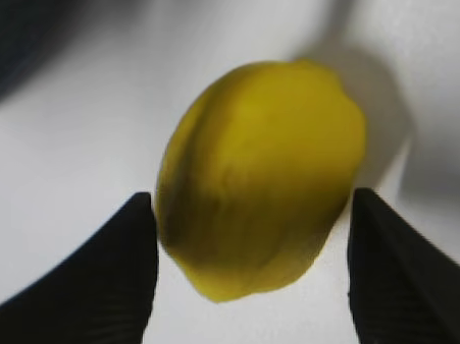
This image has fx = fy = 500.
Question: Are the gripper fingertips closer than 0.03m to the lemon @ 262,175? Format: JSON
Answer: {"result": true}

